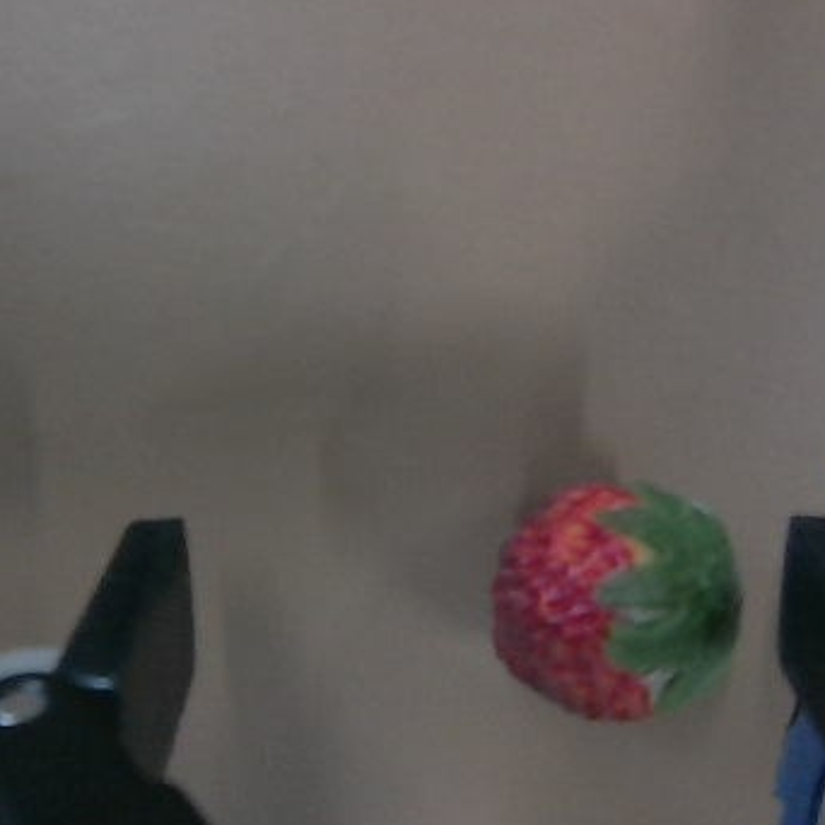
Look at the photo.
how far to the strawberry from the fingertips
Use inches.
0.9 in

